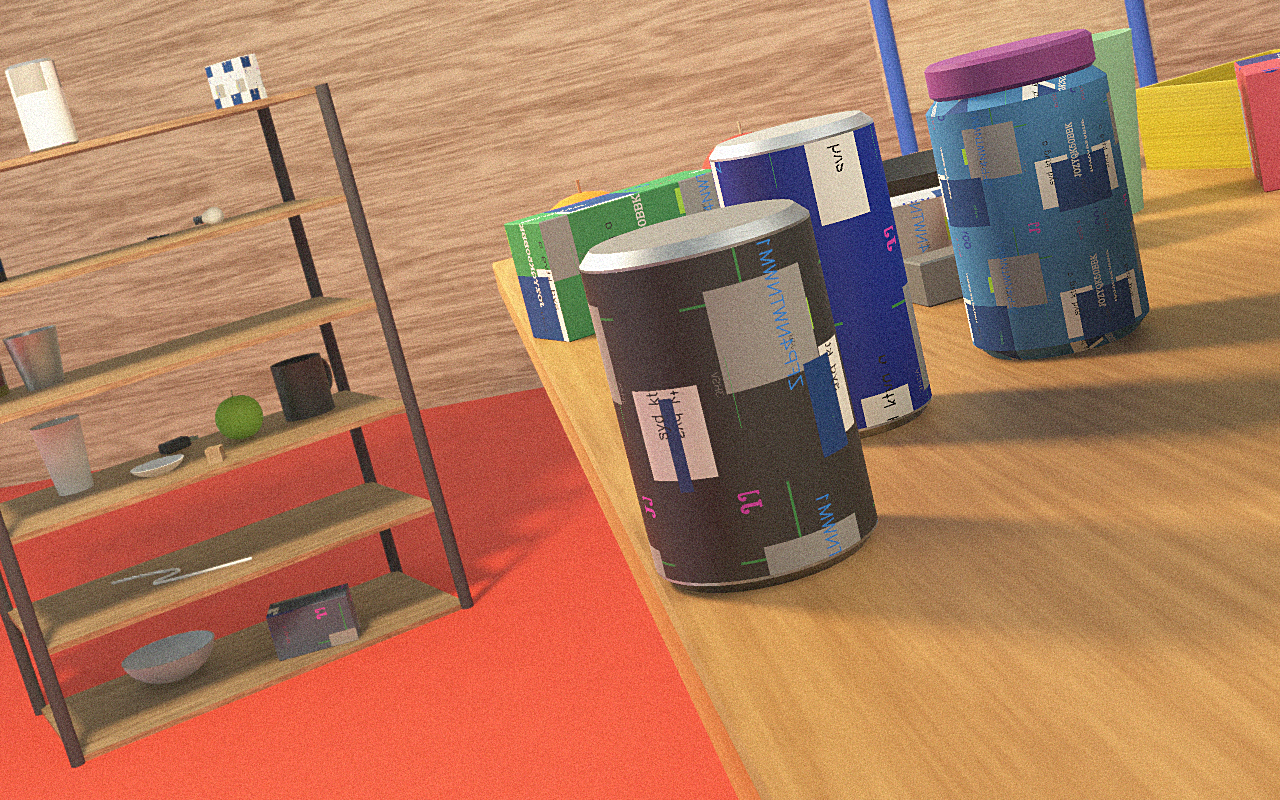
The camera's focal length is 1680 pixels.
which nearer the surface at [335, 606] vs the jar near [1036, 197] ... jar near [1036, 197]
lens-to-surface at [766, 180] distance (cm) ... 63.6
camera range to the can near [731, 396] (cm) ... 49.9
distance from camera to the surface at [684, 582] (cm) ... 52.5
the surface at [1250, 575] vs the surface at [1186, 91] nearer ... surface at [1250, 575]
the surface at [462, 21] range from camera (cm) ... 402.0
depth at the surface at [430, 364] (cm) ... 428.4
